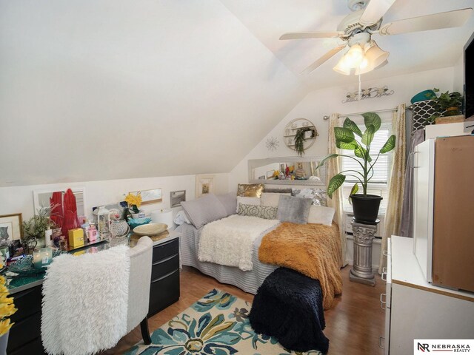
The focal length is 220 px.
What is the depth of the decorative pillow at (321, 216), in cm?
296.5
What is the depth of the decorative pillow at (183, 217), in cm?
304.7
